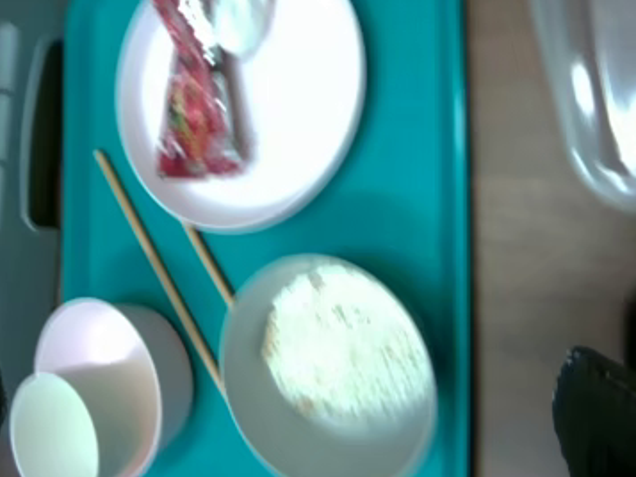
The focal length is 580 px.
Suppose a fan blew on the wooden chopstick at (100, 157) from the side that faces away from the centre of the picture. Which way would it get pushed, right or left?
=> Right.
From the wrist camera's view, which side of the wooden chopstick at (100, 157) faces away from the gripper: right or left?
=> Left.
